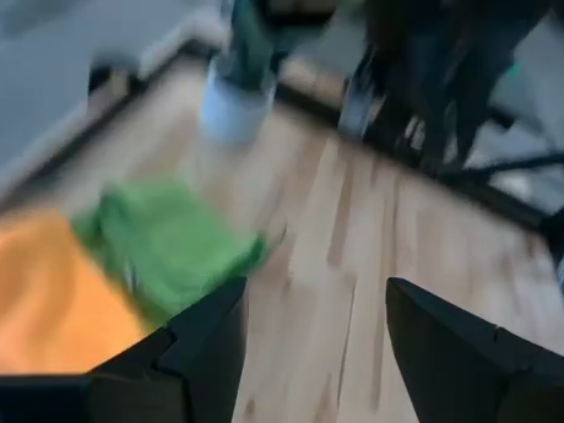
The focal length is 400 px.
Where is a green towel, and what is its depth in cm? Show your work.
Pixel: (162, 244)
Opposite edges: (119, 281), (206, 207)
Span in pixels = √((206 − 119)² + (281 − 207)²) = 114 px
Real span ≈ 10.7 cm
Depth = focal length × real span ÷ span in pixels = 400 × 10.7 ÷ 114 = 37.5 cm
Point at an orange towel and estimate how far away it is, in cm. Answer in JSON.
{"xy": [31, 316], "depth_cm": 27.2}
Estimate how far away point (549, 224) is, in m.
0.71
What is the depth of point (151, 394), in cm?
4.8
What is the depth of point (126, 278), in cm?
35.4
